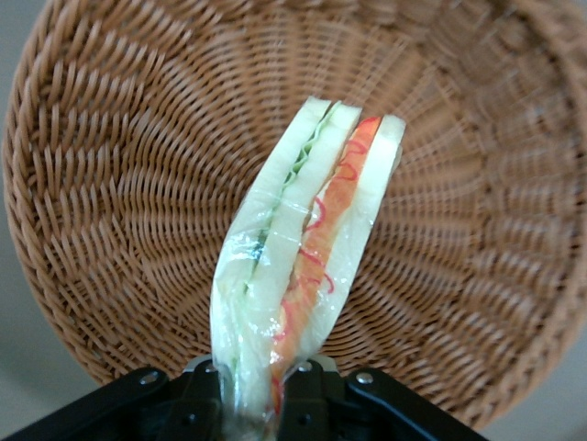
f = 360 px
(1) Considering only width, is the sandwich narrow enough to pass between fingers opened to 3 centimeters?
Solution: No
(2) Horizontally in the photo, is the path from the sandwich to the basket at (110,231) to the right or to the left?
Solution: left
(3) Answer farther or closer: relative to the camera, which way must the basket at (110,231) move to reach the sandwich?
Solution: closer
